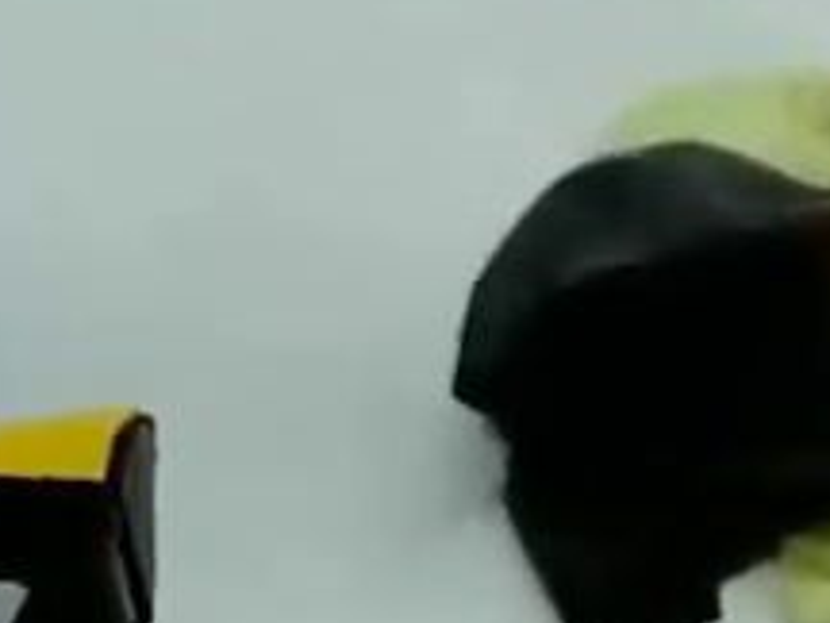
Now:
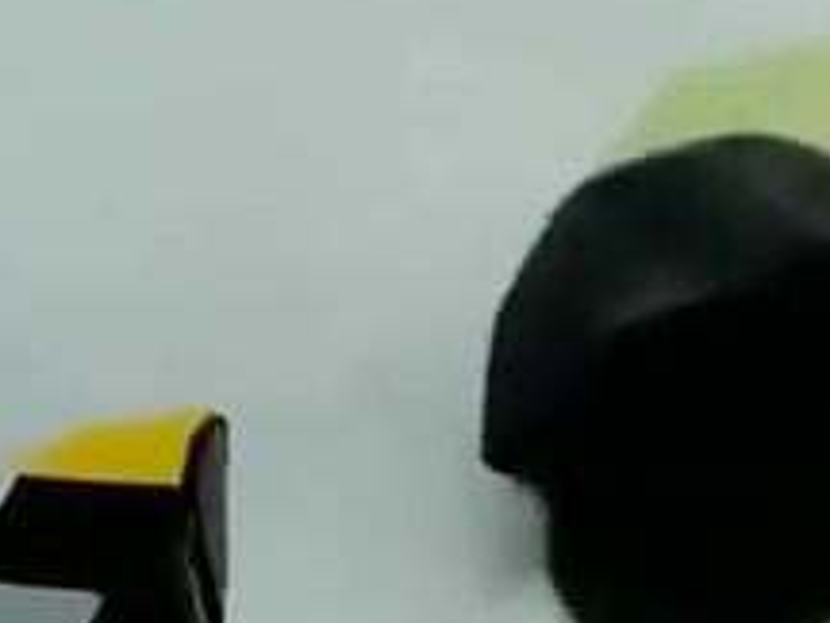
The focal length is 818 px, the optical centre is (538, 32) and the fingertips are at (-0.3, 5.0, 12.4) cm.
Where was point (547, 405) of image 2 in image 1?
[510, 349]
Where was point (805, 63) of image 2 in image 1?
[755, 84]
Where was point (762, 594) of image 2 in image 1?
[685, 539]
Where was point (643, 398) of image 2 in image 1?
[588, 345]
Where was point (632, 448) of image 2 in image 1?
[578, 392]
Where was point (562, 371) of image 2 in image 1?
[526, 321]
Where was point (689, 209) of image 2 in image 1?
[636, 194]
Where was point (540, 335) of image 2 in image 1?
[512, 294]
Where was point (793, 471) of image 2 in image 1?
[717, 428]
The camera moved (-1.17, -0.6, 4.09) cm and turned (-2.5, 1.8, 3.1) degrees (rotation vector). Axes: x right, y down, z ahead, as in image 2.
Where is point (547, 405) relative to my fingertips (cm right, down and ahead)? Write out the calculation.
In image 1: (510, 349)
Lens distortion: too large to triangulate
Estimated depth ≈ 15.4 cm
Right of the camera ≈ 0.2 cm
Down from the camera ≈ 7.6 cm
From the fingertips = (right, down, depth) − fingertips = (0.2, 7.6, 15.4) − (-0.3, 5.0, 12.4) = (0.5, 2.6, 3.0) cm
Between the fingers? no
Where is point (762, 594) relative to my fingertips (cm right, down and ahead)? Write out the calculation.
In image 1: (685, 539)
Lens distortion: too large to triangulate
Estimated depth ≈ 15.1 cm
Right of the camera ≈ 5.2 cm
Down from the camera ≈ 13.0 cm
From the fingertips = (right, down, depth) − fingertips = (5.2, 13.0, 15.1) − (-0.3, 5.0, 12.4) = (5.5, 8.0, 2.7) cm
Between the fingers? no
